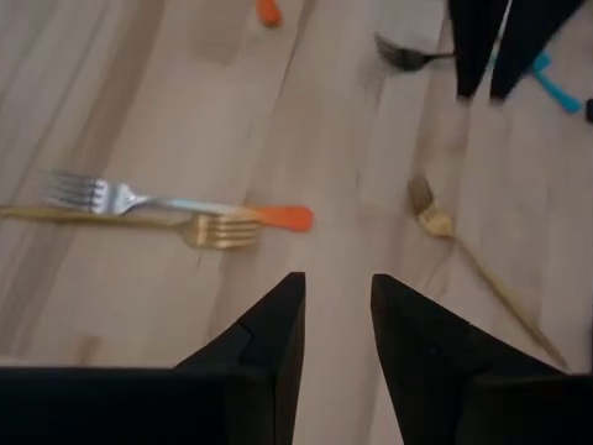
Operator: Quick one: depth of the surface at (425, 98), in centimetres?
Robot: 38.6 centimetres
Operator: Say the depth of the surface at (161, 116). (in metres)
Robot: 0.333 metres
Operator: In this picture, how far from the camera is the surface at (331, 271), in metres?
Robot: 0.327 metres
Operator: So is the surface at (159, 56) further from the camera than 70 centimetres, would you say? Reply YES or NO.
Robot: NO
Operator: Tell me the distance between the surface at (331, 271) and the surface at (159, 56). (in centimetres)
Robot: 23.4 centimetres
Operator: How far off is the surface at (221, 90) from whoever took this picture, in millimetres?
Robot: 348 millimetres
